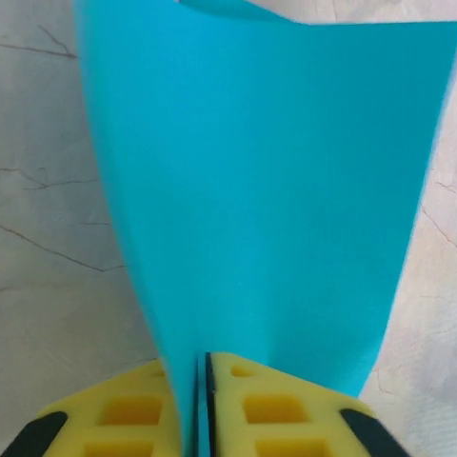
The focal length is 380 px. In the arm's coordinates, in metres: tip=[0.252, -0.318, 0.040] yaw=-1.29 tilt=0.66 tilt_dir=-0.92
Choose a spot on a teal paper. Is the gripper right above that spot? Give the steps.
Teal paper: at (264, 140)
Where the gripper would land: (157, 335)
Offset right in the picture ≈ 0.039 m
Offset up in the picture ≈ 0.056 m
Picture right, in the arm's axes = (cos(yaw), sin(yaw)) = (cos(-1.29), sin(-1.29)) = (0.277, -0.961)
Picture up, in the arm's axes = (-sin(yaw), cos(yaw)) = (0.961, 0.277)
Move = offset right · picture right + offset up · picture up = 0.039 · (0.277, -0.961) + 0.056 · (0.961, 0.277) = (0.065, -0.022) m
Goal = tip + move = (0.252, -0.318) + (0.065, -0.022) = (0.317, -0.340) m
Distance to move = √(0.065² + (-0.022)²) = 0.069 m
Lined up (within 0.02 m)? 0.069 ≥ 0.02, so no
